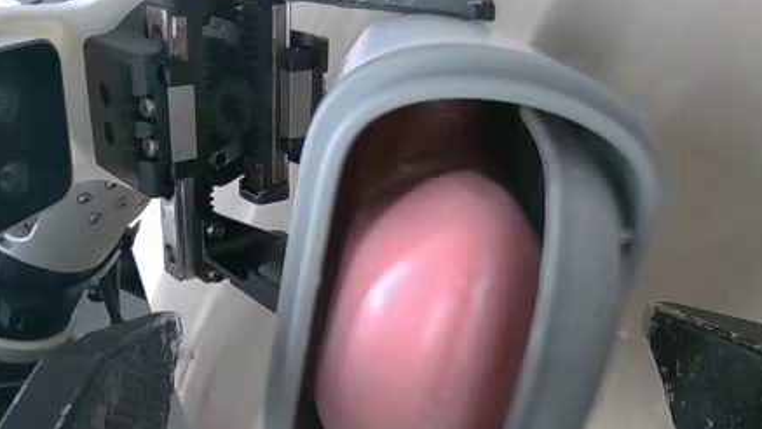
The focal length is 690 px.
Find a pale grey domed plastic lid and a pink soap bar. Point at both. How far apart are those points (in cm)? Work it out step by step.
Pale grey domed plastic lid: at (597, 178), depth ~ 7.5 cm
Pink soap bar: at (419, 365), depth ~ 6.8 cm
Difference across the image ~ 2.8 cm
Depth difference = 7.5 - 6.8 = 0.7 cm
Total distance = sqrt(difference across the image**2 + depth difference**2) = sqrt(2.8**2 + 0.7**2) = 2.9 cm
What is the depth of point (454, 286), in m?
0.067
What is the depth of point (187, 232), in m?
0.181
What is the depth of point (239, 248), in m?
0.186
